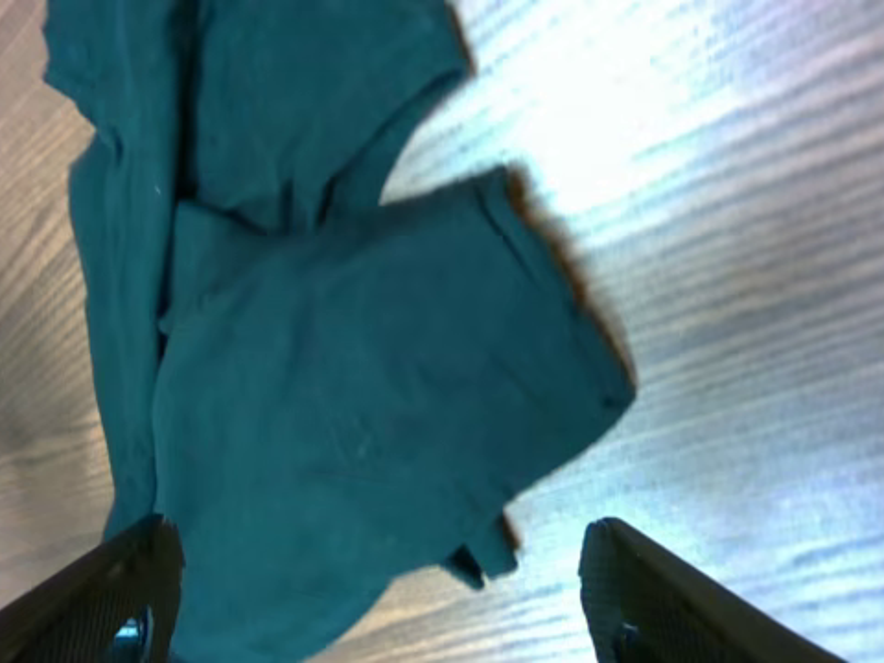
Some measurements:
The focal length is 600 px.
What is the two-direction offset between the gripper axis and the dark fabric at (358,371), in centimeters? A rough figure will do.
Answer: 1 to the left, then 6 down
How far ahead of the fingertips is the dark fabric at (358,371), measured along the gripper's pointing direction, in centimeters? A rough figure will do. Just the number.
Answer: 17
